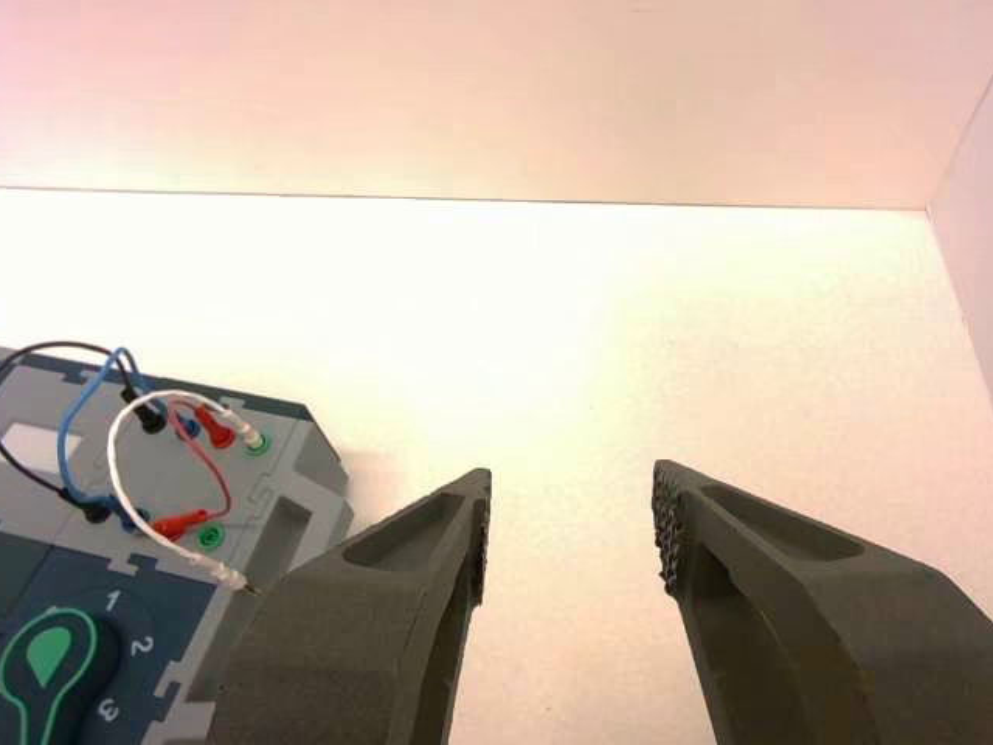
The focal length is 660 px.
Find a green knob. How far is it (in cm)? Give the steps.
Pixel: (62, 652)
Opposite edges: (5, 647), (92, 702)
Apparent size = sqrt((92 - 5)^2 + (702 - 647)^2) = 103 px
Real size: about 4.7 cm
Distance from the camera = focal length * real size / apparent size = 660 * 4.7 / 103 = 30.1 cm
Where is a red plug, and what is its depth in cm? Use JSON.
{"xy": [190, 520], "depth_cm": 33.8}
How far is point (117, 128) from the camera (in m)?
0.58
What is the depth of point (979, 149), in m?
0.49
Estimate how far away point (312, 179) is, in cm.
60.7
